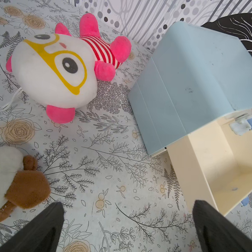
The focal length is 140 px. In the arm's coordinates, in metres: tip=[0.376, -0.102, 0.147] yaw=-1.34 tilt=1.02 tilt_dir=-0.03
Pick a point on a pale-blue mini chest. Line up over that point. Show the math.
Pale-blue mini chest: pixel (195, 72)
Where the gripper would land: (88, 208)
Gap right in the picture ≈ 0.079 m
Gap up in the picture ≈ 0.132 m
Picture right, in the arm's axes = (cos(yaw), sin(yaw)) = (cos(-1.34), sin(-1.34)) = (0.229, -0.973)
Picture up, in the arm's axes = (-sin(yaw), cos(yaw)) = (0.973, 0.229)
Move = gap right × picture right + gap up × picture up = 0.079 × (0.229, -0.973) + 0.132 × (0.973, 0.229) = (0.147, -0.047) m
Target = tip + move = (0.376, -0.102) + (0.147, -0.047) = (0.523, -0.149) m
Length of the move = √(0.147² + (-0.047)²) = 0.154 m
Lined up to begin with (within 0.02 m)? 0.154 ≥ 0.02, so no
